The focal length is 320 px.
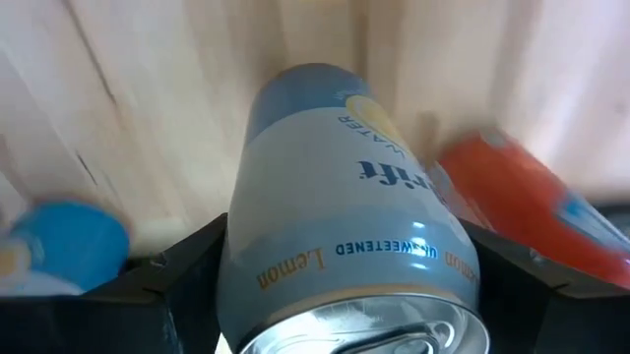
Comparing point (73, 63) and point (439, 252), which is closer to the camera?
point (439, 252)

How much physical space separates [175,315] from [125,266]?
0.700 ft

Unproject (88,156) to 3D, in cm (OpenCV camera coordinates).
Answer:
(-13.6, -1.2, 18.9)

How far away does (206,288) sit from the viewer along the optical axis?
0.075 meters

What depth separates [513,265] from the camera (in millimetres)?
68

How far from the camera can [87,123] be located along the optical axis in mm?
176

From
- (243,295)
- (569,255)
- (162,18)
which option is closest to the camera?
(243,295)

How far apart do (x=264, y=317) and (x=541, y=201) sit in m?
0.142

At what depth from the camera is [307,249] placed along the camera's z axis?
6.6 centimetres

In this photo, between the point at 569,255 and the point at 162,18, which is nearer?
the point at 569,255

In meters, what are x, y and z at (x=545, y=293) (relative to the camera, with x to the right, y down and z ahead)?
(0.044, 0.022, 0.060)

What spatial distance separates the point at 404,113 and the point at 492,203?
0.071 m

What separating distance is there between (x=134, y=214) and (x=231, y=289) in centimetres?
18.5

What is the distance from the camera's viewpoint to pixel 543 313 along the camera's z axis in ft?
0.201

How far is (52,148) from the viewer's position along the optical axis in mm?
184

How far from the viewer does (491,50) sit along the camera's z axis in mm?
173

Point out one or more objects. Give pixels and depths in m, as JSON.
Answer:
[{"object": "pale blue-grey lemon drink can", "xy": [350, 216], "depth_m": 0.069}]

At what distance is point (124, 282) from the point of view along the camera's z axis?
61 mm
